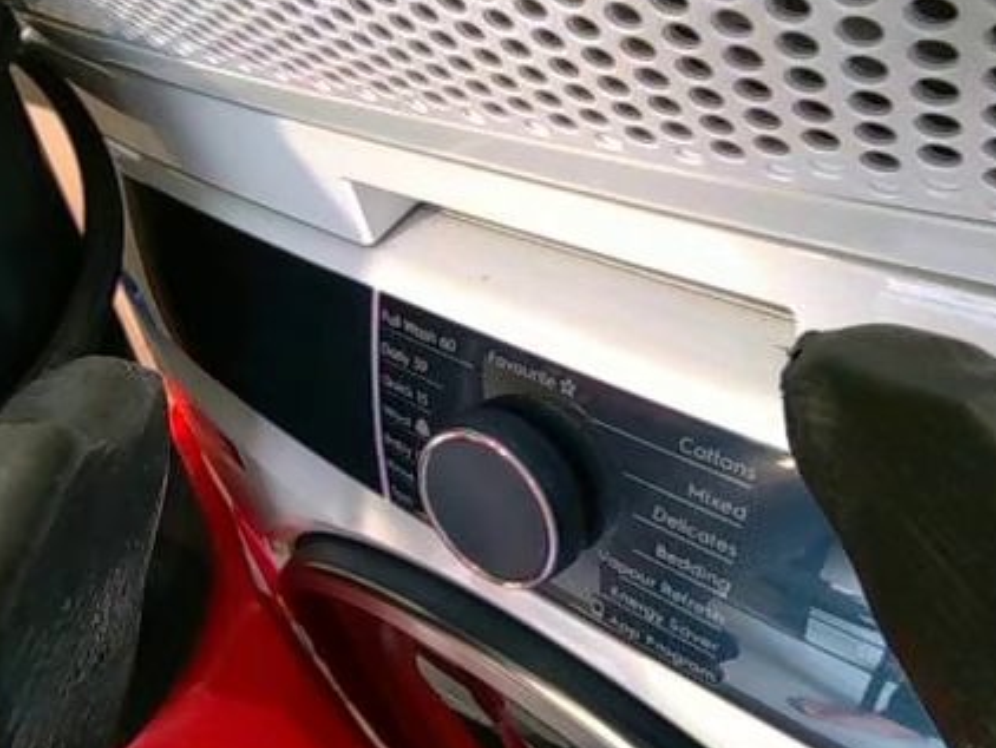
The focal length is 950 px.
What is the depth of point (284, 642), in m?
0.45
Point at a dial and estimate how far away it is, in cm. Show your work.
Pixel: (501, 501)
Opposite edges: (460, 417), (567, 564)
Apparent size = √((567 - 460)² + (564 - 417)²) = 182 px
True size ≈ 4.7 cm
Depth = focal length × true size / apparent size = 950 × 4.7 / 182 = 24.5 cm
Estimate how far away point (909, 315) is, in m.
0.15
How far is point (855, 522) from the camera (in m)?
0.09
